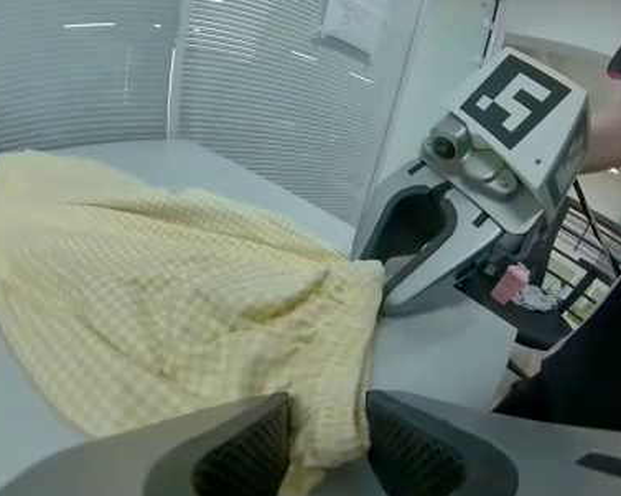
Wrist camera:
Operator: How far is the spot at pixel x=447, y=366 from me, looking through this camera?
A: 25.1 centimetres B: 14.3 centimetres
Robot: B
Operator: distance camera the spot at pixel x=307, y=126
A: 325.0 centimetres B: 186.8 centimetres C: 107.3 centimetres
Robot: C
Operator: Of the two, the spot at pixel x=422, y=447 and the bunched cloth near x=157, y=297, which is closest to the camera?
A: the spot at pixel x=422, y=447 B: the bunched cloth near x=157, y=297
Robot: A
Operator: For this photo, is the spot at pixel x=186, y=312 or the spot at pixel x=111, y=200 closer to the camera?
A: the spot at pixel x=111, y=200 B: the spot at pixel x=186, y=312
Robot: B
